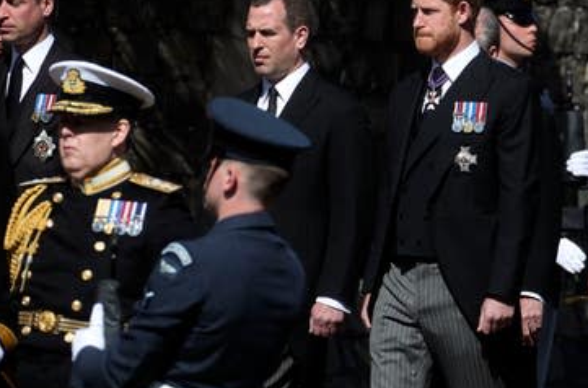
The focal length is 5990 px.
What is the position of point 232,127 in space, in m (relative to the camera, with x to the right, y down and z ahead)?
(-0.14, -0.15, 13.50)

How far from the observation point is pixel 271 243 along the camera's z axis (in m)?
13.5

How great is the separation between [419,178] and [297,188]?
419mm

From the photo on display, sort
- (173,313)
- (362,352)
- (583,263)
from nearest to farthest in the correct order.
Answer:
(173,313) < (583,263) < (362,352)

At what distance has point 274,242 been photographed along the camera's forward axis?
13.6 m

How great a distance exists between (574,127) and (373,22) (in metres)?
3.66

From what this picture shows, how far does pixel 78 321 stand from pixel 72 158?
1.38 feet

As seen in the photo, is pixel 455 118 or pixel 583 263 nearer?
pixel 455 118

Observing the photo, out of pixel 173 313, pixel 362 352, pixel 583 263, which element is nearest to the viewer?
pixel 173 313

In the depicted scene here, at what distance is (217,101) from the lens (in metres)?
14.1

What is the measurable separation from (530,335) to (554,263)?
712mm

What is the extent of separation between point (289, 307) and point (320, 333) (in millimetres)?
5106

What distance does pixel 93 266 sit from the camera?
15.4m

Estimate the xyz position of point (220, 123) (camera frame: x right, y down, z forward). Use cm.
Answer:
(-17, -16, 1356)

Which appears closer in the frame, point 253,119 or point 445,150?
point 253,119

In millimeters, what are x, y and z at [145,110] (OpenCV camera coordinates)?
(-392, -222, 15861)

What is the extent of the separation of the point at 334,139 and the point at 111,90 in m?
3.17

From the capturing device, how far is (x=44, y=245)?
15558 millimetres

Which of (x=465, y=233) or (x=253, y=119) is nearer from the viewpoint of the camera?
(x=253, y=119)

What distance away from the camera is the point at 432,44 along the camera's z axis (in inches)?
736

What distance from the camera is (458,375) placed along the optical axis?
18.5 m

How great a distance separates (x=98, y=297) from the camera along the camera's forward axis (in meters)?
14.2

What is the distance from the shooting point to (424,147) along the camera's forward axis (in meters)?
18.7
